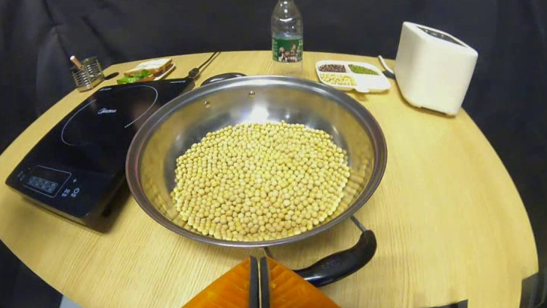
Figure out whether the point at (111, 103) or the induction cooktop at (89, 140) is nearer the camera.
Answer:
The induction cooktop at (89, 140), I think.
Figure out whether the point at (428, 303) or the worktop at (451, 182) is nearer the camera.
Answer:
The point at (428, 303), I think.
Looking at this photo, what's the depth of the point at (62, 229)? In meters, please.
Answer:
The camera is 0.205 meters from the point at (62, 229).
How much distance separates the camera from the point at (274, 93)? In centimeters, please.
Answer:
Its depth is about 33.7 centimeters.
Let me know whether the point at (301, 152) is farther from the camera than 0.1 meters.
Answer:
Yep
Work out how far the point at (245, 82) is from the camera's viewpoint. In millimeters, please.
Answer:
Approximately 330 millimeters.
